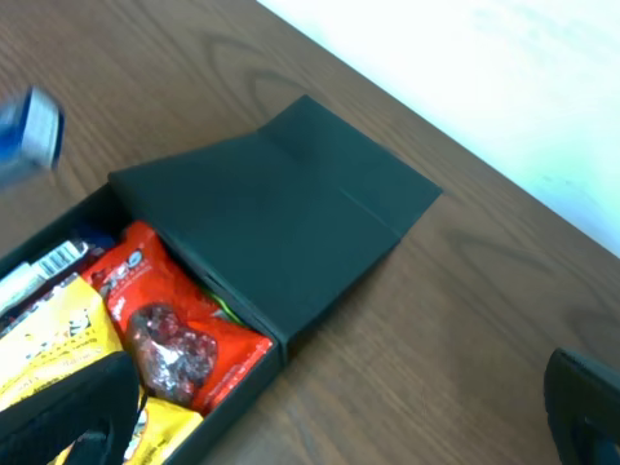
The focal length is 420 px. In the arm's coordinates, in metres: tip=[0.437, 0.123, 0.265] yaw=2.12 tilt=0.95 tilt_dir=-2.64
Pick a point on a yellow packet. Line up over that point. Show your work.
Yellow packet: pixel (61, 337)
Spot straight below the gripper: (310, 446)
Gap right in the picture ≈ -0.179 m
Gap up in the picture ≈ 0.062 m
Picture right, in the arm's axes = (cos(yaw), sin(yaw)) = (cos(2.12), sin(2.12)) = (-0.522, 0.853)
Picture up, in the arm's axes = (-sin(yaw), cos(yaw)) = (-0.853, -0.522)
Move = gap right × picture right + gap up × picture up = -0.179 × (-0.522, 0.853) + 0.062 × (-0.853, -0.522) = (0.041, -0.185) m
Goal = tip + move = (0.437, 0.123) + (0.041, -0.185) = (0.478, -0.062) m
Length of the move = √(0.041² + (-0.185)²) = 0.189 m
Lined up before moving (within 0.02 m)? 0.189 ≥ 0.02, so no
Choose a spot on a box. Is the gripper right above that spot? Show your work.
Box: pixel (282, 207)
Spot straight below the gripper: (310, 446)
Gap right in the picture ≈ -0.036 m
Gap up in the picture ≈ 0.198 m
Picture right, in the arm's axes = (cos(yaw), sin(yaw)) = (cos(2.12), sin(2.12)) = (-0.522, 0.853)
Picture up, in the arm's axes = (-sin(yaw), cos(yaw)) = (-0.853, -0.522)
Move = gap right × picture right + gap up × picture up = -0.036 × (-0.522, 0.853) + 0.198 × (-0.853, -0.522) = (-0.150, -0.134) m
Goal = tip + move = (0.437, 0.123) + (-0.150, -0.134) = (0.287, -0.011) m
Length of the move = √((-0.150)² + (-0.134)²) = 0.201 m
Lined up (within 0.02 m)? 0.201 ≥ 0.02, so no
